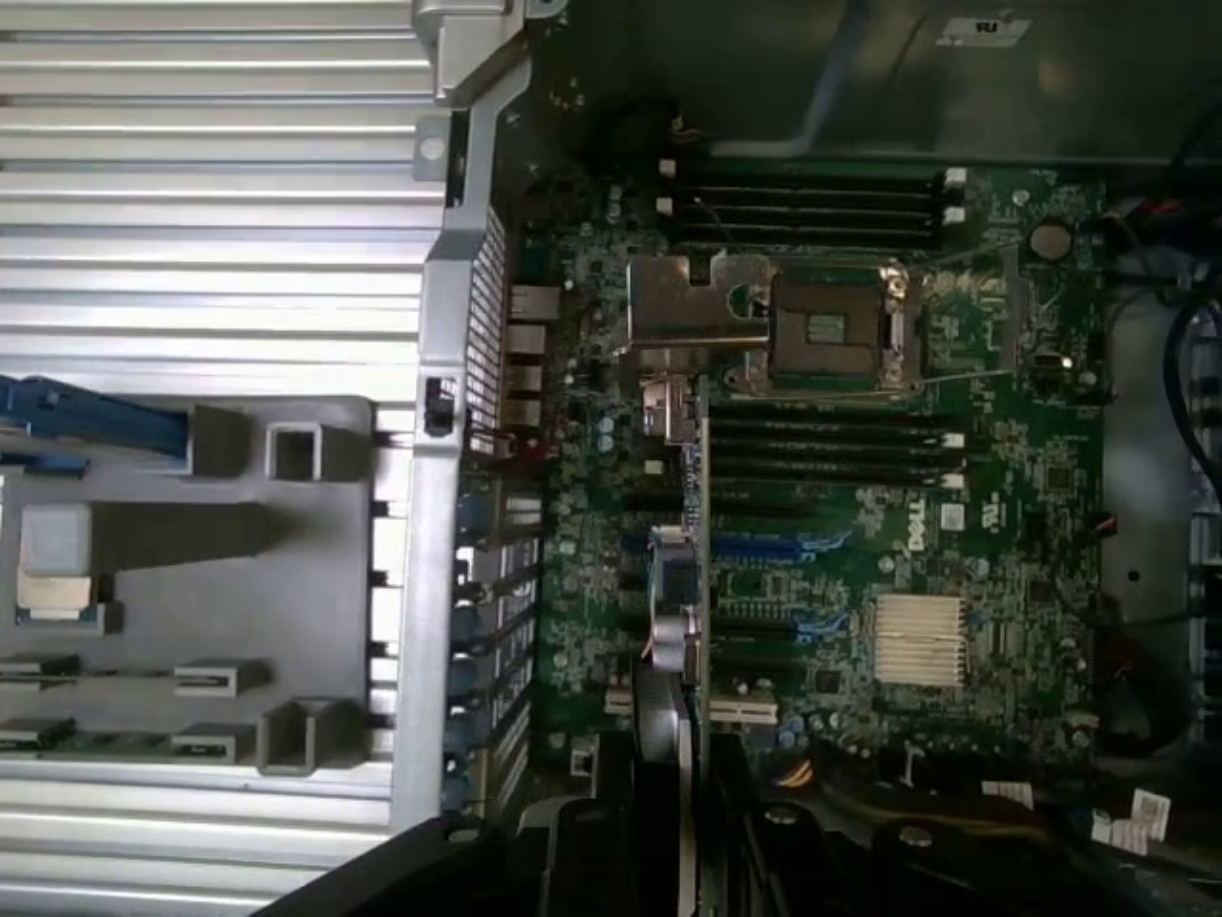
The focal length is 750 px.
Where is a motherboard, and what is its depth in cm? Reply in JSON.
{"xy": [905, 520], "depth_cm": 38.5}
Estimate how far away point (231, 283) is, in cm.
44.1
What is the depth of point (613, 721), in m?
0.388
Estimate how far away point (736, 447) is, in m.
0.389
